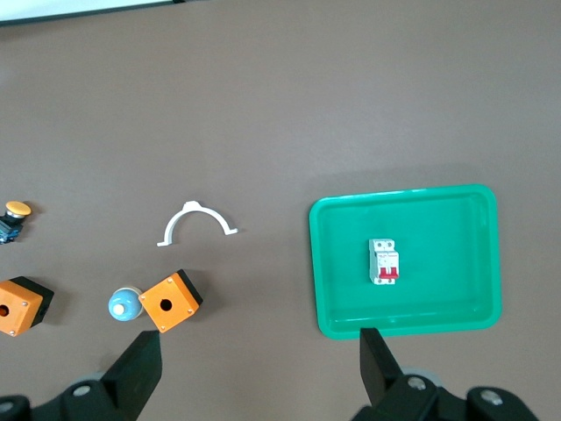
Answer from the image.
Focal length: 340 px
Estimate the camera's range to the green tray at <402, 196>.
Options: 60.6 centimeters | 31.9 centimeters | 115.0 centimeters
60.6 centimeters
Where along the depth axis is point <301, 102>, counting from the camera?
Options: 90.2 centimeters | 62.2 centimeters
62.2 centimeters
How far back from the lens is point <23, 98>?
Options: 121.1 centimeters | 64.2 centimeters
64.2 centimeters
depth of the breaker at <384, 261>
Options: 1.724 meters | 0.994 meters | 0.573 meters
0.573 meters
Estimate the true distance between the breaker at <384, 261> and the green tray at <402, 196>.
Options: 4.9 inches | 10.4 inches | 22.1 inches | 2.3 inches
4.9 inches
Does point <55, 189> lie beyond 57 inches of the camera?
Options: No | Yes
No
